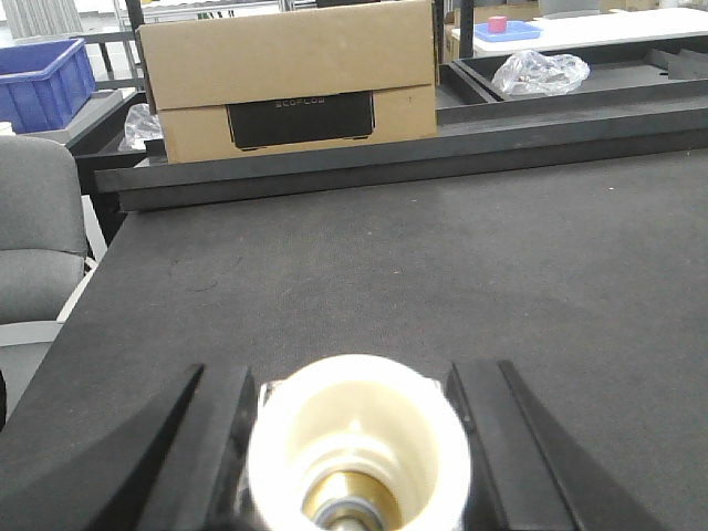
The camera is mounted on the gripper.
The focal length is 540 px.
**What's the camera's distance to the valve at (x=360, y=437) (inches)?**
4.0 in

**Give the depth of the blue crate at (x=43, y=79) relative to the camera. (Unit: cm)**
135.9 cm

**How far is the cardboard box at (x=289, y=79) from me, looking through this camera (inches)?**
34.5 in

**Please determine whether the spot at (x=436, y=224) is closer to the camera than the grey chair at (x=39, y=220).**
yes

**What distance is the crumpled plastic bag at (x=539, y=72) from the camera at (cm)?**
167.8 cm

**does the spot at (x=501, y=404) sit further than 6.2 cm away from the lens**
yes

